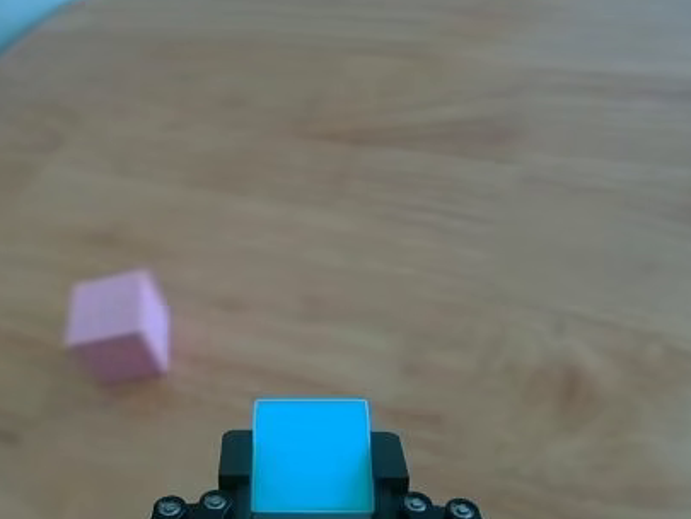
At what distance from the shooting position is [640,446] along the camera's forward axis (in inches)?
8.83

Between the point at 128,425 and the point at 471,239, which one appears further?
the point at 471,239

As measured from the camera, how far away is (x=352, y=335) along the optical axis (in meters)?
0.263

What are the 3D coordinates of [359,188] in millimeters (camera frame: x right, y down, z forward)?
(6, -33, 317)

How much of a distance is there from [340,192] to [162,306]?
9.9 centimetres

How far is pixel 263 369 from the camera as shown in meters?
0.256

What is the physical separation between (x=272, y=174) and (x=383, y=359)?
0.395ft

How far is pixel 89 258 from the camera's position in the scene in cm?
30.6

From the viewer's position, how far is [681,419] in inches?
9.03

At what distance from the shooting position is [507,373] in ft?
0.807

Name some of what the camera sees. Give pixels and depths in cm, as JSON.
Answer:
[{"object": "pink block", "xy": [120, 325], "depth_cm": 23.9}, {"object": "held blue block", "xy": [311, 470], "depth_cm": 16.1}]

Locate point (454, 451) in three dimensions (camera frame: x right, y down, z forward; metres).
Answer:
(0.036, 0.065, 0.228)

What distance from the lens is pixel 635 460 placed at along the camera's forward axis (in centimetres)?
22.1

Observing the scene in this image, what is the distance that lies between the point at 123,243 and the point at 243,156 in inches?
3.00

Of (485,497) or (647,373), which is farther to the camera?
(647,373)

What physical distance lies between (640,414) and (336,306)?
0.114 m

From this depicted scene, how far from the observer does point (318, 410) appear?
175 mm

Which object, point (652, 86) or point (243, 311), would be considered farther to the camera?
point (652, 86)
